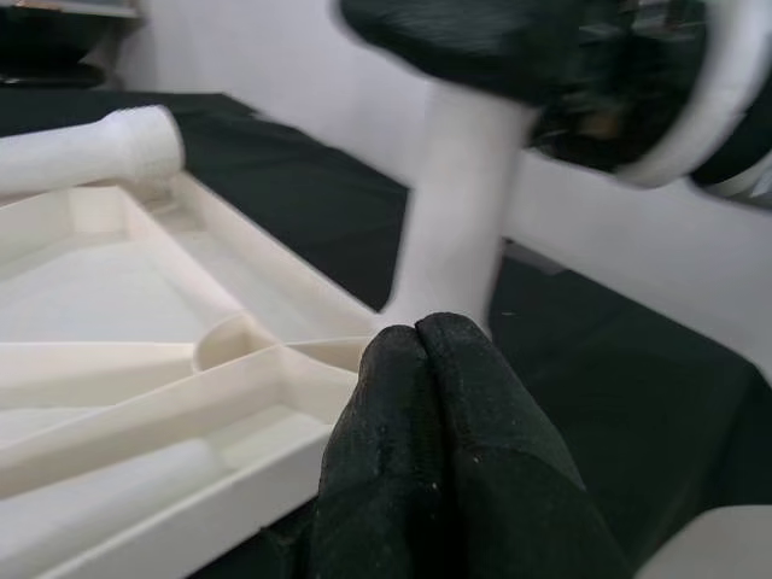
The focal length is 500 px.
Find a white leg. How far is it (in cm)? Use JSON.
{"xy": [478, 129], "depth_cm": 16.0}
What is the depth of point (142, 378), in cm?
21.7
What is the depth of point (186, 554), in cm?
15.7
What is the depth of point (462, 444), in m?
0.062
